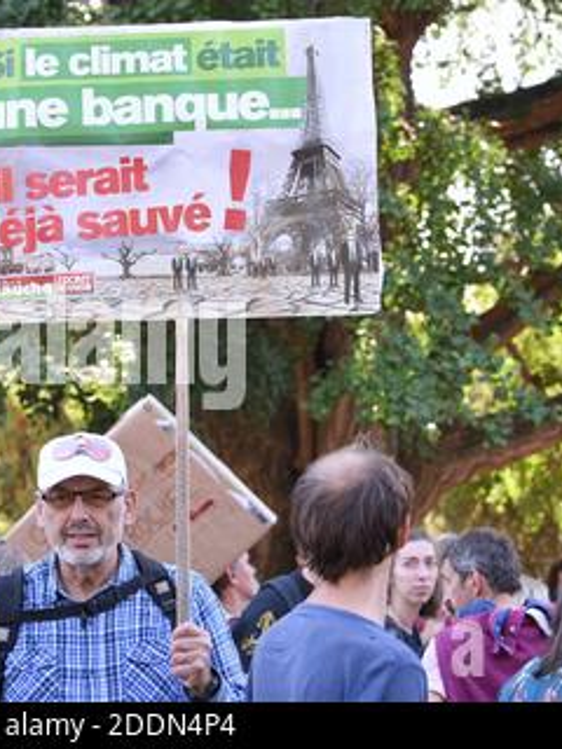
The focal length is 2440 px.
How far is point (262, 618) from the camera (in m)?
8.35
